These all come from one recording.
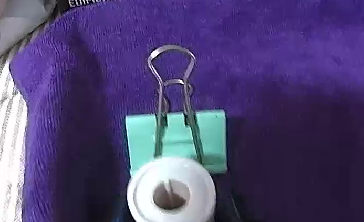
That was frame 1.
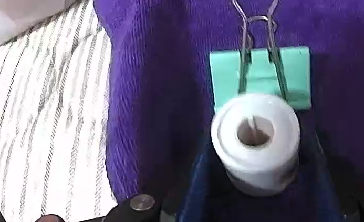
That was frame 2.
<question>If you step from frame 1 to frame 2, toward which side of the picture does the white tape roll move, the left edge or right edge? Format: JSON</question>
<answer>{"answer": "right edge"}</answer>
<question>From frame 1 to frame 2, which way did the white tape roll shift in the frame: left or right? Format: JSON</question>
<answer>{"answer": "right"}</answer>
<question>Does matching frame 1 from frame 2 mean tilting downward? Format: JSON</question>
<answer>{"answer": "no"}</answer>
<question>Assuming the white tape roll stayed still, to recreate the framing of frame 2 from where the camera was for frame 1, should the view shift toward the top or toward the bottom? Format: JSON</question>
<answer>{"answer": "toward the bottom"}</answer>
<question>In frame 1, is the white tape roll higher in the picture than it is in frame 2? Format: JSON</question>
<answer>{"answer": "no"}</answer>
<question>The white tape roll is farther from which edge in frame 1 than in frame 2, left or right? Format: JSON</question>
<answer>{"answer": "right"}</answer>
